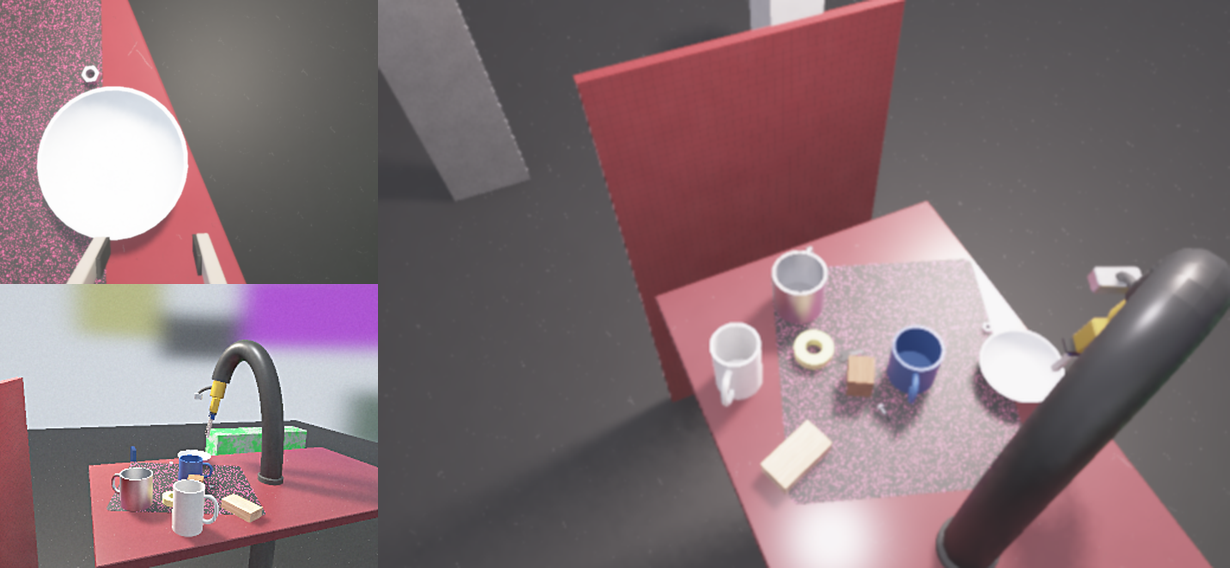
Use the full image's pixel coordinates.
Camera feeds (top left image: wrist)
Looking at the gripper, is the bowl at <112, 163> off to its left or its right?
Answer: For the bowl at <112, 163>, it's left.
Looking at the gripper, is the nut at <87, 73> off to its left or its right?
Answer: For the nut at <87, 73>, it's left.
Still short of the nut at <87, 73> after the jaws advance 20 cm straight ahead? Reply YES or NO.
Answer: NO
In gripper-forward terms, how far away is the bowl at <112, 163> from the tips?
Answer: Roughly 0.11 m.
